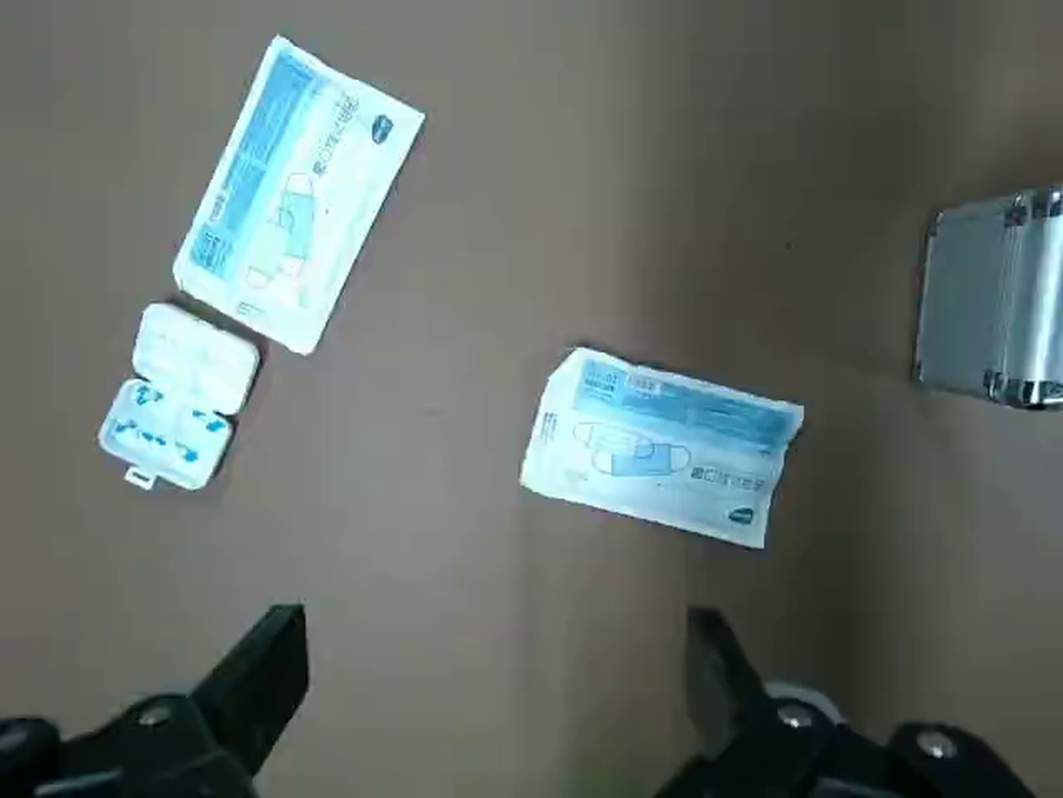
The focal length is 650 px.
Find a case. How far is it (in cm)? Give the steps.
Pixel: (168, 424)
Edge pixels: (145, 487), (206, 324)
Size in pixels = √((206 − 145)² + (487 − 324)²) = 174 px
Real size ≈ 17.1 cm
Depth = focal length × real size / size in pixels = 650 × 17.1 / 174 = 63.9 cm
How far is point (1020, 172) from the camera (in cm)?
57.6
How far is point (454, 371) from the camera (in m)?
0.61
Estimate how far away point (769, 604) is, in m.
0.64
